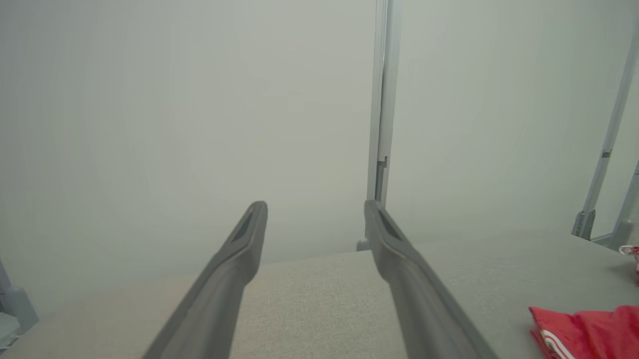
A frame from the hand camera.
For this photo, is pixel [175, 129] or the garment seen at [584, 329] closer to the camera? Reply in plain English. I'd say the garment seen at [584, 329].
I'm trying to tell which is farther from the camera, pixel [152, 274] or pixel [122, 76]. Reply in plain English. Pixel [152, 274], it's more distant.
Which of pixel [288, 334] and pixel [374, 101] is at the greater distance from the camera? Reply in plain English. It would be pixel [374, 101].
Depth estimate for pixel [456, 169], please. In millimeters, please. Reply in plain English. Its depth is about 819 mm.
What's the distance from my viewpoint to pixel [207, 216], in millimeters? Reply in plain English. 645 mm from the camera.
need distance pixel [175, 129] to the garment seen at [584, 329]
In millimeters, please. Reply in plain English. 780 mm or so.
